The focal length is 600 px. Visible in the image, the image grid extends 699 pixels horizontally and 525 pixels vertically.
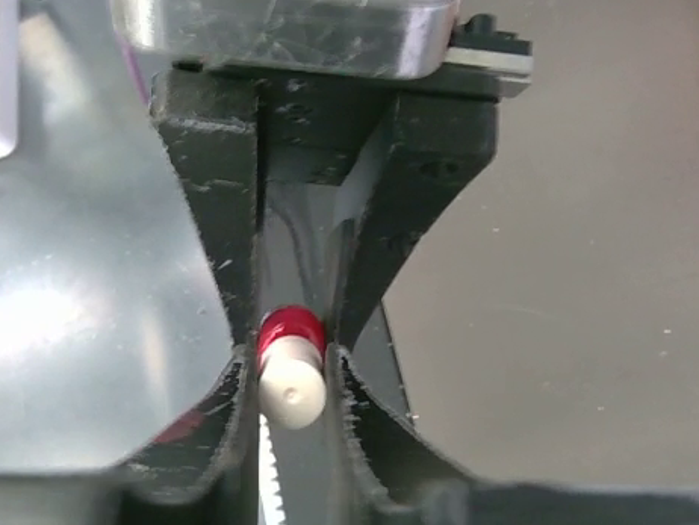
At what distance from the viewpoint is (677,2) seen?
50.5 centimetres

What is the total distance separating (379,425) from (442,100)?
6.6 centimetres

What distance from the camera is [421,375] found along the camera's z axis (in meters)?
0.460

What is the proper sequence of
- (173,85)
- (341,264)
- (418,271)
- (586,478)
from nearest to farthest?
1. (173,85)
2. (341,264)
3. (586,478)
4. (418,271)

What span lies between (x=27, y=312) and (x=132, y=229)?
132 millimetres

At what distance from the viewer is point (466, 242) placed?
1.586ft

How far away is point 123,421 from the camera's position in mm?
500

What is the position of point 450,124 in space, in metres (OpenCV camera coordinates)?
(0.020, -0.028, 0.122)

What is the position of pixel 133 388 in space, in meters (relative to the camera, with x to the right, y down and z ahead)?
(-0.190, 0.111, 0.507)

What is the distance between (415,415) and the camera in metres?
0.452

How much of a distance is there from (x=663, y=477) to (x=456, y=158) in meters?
0.378

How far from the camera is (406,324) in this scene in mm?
475

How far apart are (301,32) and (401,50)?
0.013 meters

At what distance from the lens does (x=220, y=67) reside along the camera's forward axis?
0.378 feet

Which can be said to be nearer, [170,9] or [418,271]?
[170,9]

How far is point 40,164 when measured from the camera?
0.608 meters

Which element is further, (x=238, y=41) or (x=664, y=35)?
(x=664, y=35)
